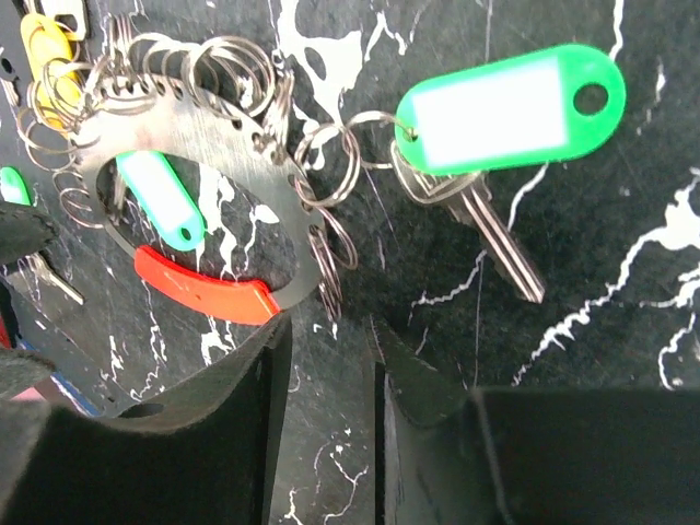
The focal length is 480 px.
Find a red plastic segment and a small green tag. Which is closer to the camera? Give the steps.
Red plastic segment: pixel (233, 301), depth ≈ 18.1 cm
Small green tag: pixel (493, 117), depth ≈ 10.2 cm
Comparison: 10.2 < 18.1
Answer: small green tag
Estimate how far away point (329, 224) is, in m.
0.15
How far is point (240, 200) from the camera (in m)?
0.16
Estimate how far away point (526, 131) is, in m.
0.10
